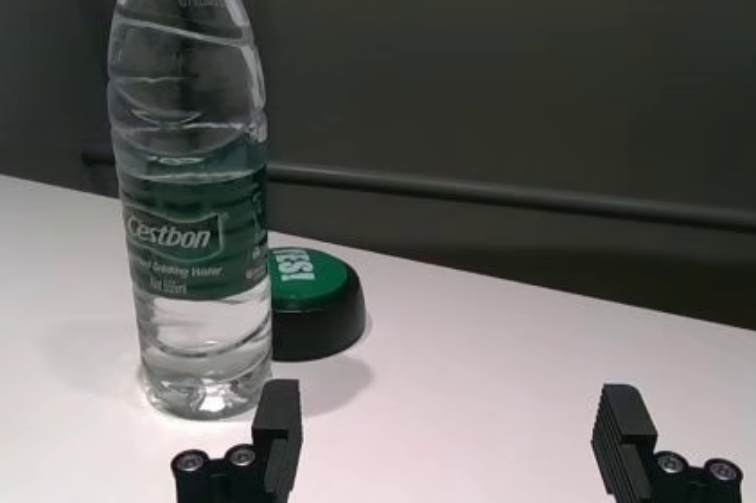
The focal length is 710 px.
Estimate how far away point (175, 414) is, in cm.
32.3
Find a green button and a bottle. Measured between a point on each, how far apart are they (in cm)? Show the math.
Green button: at (304, 275), depth: about 38.8 cm
Bottle: at (185, 74), depth: about 24.9 cm
Offset across the image: about 6.7 cm
Depth offset = 38.8 - 24.9 = 13.9 cm
Total distance = sqrt(offset across the image^2 + depth offset^2) = sqrt(6.7^2 + 13.9^2) = 15.4 cm
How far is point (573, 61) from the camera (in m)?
0.843
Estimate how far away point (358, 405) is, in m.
0.345
